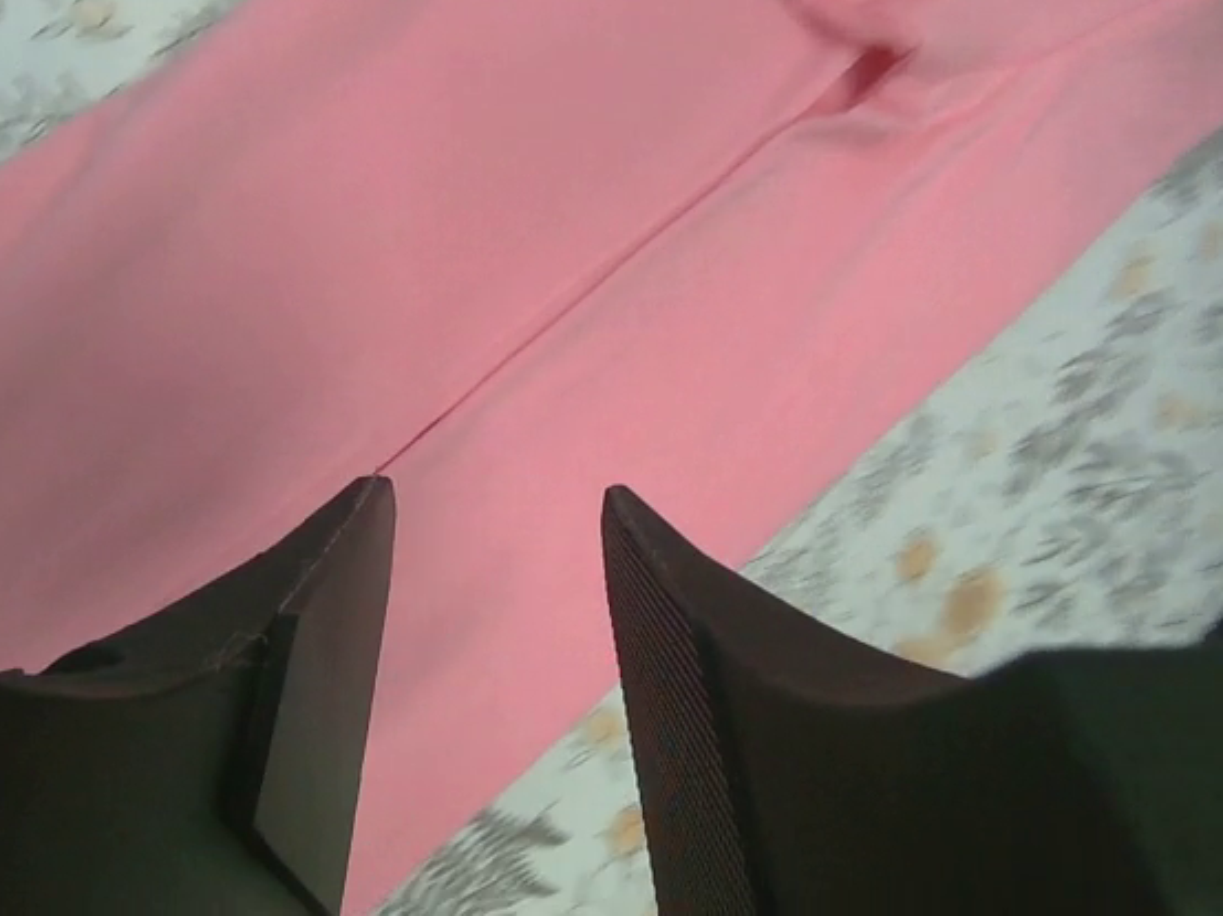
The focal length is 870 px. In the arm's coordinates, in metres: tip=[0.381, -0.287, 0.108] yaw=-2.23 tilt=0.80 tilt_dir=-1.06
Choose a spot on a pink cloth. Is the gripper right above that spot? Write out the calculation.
Pink cloth: at (597, 177)
Spot straight below the gripper: (369, 413)
Gap right in the picture ≈ 0.065 m
Gap up in the picture ≈ 0.064 m
Picture right, in the arm's axes = (cos(yaw), sin(yaw)) = (cos(-2.23), sin(-2.23)) = (-0.612, -0.790)
Picture up, in the arm's axes = (-sin(yaw), cos(yaw)) = (0.790, -0.612)
Move = gap right · picture right + gap up · picture up = 0.065 · (-0.612, -0.790) + 0.064 · (0.790, -0.612) = (0.011, -0.091) m
Goal = tip + move = (0.381, -0.287) + (0.011, -0.091) = (0.392, -0.378) m
Length of the move = √(0.011² + (-0.091)²) = 0.092 m
Lined up (within 0.02 m)? 0.092 ≥ 0.02, so no
